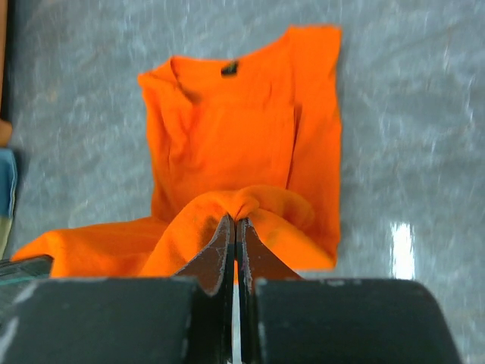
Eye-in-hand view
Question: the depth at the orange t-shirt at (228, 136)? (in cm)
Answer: 32 cm

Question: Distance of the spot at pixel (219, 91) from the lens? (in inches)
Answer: 13 in

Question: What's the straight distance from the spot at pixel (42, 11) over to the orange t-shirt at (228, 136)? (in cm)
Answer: 38 cm

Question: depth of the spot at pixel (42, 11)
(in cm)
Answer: 45 cm

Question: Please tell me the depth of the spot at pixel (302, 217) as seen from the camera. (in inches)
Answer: 10 in

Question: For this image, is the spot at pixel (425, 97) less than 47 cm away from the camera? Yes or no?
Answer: yes

